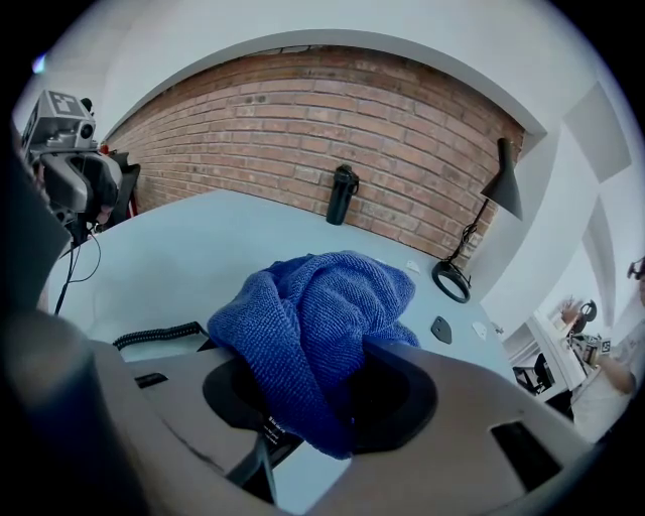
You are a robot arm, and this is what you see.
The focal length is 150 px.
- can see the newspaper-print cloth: nope
